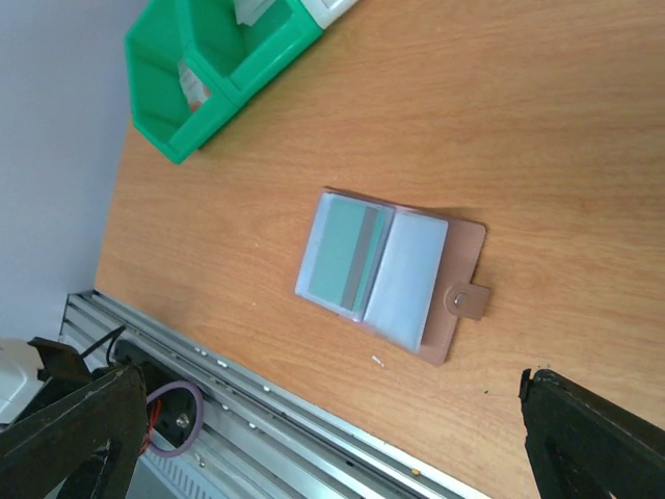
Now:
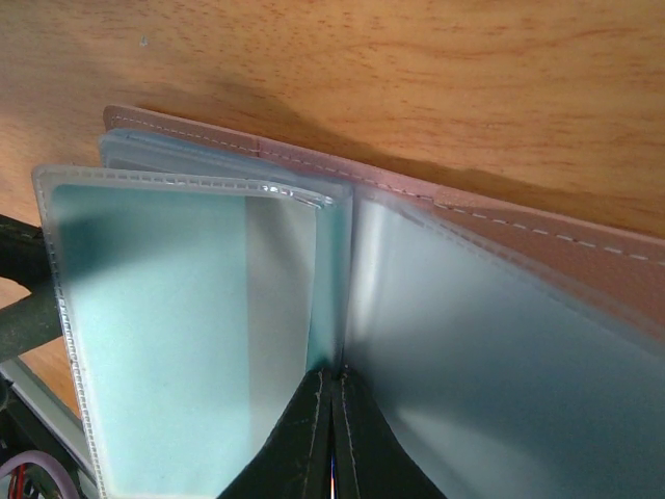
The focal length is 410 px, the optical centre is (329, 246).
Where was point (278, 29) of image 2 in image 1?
[379, 177]
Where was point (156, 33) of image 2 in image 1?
[341, 176]
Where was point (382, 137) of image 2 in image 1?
[402, 200]
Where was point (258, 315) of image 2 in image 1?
[364, 244]
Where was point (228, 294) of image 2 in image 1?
[356, 238]
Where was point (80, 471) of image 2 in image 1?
[206, 399]
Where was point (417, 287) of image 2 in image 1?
[407, 230]
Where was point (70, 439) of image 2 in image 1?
[206, 377]
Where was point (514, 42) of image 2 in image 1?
[428, 182]
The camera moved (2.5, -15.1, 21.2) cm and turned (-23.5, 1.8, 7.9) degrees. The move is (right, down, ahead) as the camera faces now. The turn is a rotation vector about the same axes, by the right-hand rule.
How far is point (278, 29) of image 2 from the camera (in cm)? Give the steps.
In image 1: (379, 177)
Lens distortion: small
Corrected for the turn = (379, 177) rotated by (23.5, -1.8, -7.9) degrees = (349, -27)
Shift in x = 349 − 278 = 71 px
Pixels from centre = 349 − 329 = 20 px
Depth = (focal length × move right − pixels from centre × move ahead) / shift = (410 × 2.5 − 20 × 21.2) / 71 = (1025 − 424) / 71 = 601 / 71 = 8.5 cm
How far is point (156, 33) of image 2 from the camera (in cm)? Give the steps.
In image 1: (341, 176)
Lens distortion: small
Corrected for the turn = (341, 176) rotated by (23.5, -1.8, -7.9) degrees = (304, -22)
Shift in x = 304 − 156 = 148 px
Pixels from centre = 304 − 329 = -25 px
Depth = (focal length × move right − pixels from centre × move ahead) / shift = (410 × 2.5 − (-25) × 21.2) / 148 = (1025 − (-530)) / 148 = 1555 / 148 = 10.5 cm
